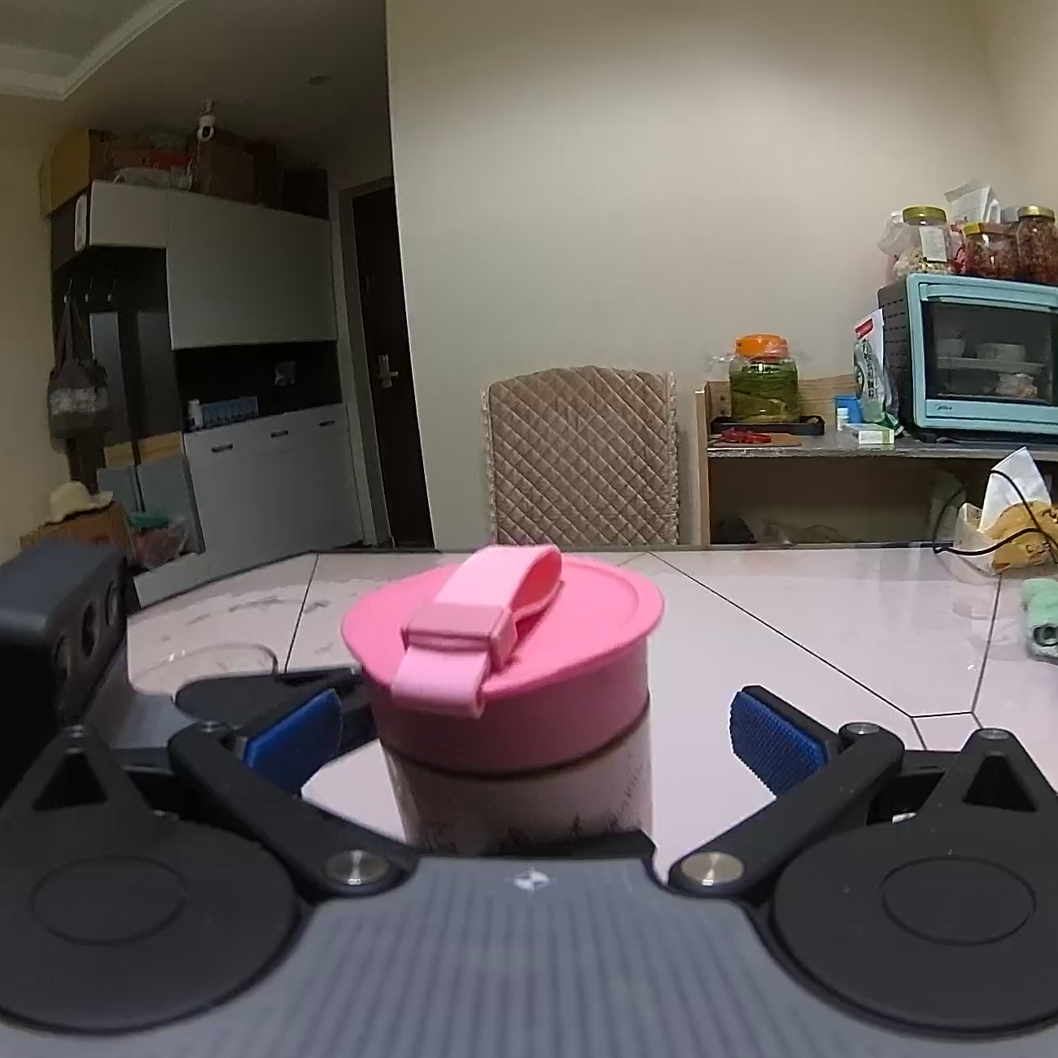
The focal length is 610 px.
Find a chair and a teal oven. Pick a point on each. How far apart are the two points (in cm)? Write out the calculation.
Chair: at (579, 454), depth: about 128.7 cm
Teal oven: at (994, 365), depth: about 87.9 cm
Gap in the image plane: about 80.4 cm
Depth gap = 128.7 - 87.9 = 40.8 cm
Total distance = sqrt(gap in the image plane^2 + depth gap^2) = sqrt(80.4^2 + 40.8^2) = 90.2 cm
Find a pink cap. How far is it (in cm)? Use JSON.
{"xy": [509, 651], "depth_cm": 13.9}
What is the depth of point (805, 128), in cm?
104.1
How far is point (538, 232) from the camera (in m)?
1.316
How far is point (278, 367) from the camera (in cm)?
290.0
